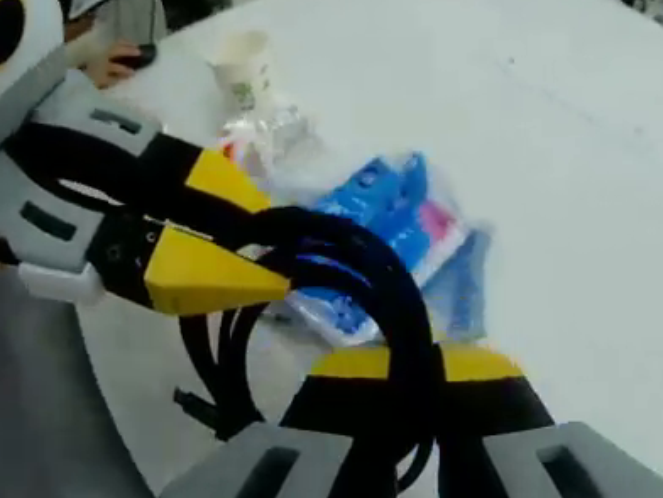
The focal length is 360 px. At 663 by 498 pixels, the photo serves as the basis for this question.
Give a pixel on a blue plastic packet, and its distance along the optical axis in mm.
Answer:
(406, 226), 246 mm

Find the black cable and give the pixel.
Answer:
(372, 276)

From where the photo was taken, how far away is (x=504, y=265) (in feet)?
0.820

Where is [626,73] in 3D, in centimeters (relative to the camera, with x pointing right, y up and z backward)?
(43.8, 25.3, -35.5)

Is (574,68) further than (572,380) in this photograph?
Yes

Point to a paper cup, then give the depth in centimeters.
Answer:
(246, 63), 31.7 centimeters

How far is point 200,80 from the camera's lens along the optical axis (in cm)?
44.6

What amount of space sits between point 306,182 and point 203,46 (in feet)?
1.262

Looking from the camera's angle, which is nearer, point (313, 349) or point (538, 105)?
point (313, 349)

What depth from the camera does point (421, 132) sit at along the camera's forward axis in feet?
1.094

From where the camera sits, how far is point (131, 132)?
0.125 meters

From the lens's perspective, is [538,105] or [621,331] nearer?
[621,331]

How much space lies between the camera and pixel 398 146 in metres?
0.328

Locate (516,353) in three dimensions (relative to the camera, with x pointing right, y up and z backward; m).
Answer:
(0.121, -0.077, -0.216)

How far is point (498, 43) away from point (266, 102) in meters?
0.344

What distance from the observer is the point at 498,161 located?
0.989 feet

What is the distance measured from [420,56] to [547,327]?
37.0cm

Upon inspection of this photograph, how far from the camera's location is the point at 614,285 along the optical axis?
0.220 m

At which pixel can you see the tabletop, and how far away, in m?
(626,122), 0.305 m

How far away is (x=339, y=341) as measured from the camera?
0.222 metres

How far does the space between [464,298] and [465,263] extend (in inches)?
1.10
